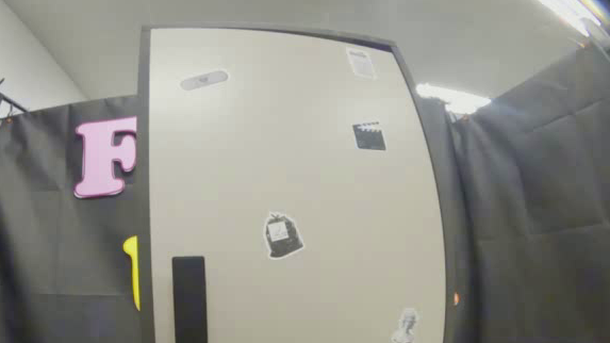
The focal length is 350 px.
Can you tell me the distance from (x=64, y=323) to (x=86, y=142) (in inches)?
28.90

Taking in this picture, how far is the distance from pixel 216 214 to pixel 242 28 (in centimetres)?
34.5

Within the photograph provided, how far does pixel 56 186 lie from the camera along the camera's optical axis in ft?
3.07

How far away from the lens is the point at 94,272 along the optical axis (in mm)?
839

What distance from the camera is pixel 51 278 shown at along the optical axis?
0.77 meters

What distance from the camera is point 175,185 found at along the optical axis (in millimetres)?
369

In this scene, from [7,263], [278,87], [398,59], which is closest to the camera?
[278,87]

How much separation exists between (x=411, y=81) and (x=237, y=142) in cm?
33.9

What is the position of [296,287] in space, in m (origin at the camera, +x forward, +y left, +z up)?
(0.367, 0.005, -0.146)

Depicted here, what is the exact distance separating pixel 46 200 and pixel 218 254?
3.044 feet

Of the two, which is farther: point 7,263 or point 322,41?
point 7,263

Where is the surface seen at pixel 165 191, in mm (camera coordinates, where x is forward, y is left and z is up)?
(363, 157, -23)

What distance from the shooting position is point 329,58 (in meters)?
0.52

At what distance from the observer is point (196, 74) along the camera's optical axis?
0.44m

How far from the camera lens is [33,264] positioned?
76.4 cm

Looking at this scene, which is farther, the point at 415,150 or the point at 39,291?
the point at 39,291

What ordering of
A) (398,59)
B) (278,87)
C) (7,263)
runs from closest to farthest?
(278,87), (398,59), (7,263)

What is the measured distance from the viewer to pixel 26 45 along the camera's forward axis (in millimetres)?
1736

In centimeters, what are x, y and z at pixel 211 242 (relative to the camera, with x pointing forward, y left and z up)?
(35.6, 10.2, -8.8)

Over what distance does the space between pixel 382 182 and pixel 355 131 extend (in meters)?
0.09

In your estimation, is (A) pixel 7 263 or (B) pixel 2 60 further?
(B) pixel 2 60

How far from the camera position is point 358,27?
242.1 centimetres
